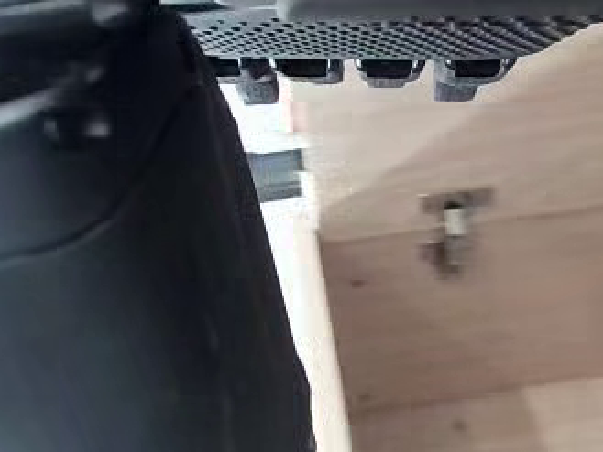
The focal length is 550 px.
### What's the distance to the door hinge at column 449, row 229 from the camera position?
17in

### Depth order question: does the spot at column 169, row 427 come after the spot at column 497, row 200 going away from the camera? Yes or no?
no

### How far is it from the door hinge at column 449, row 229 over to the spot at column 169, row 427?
15in

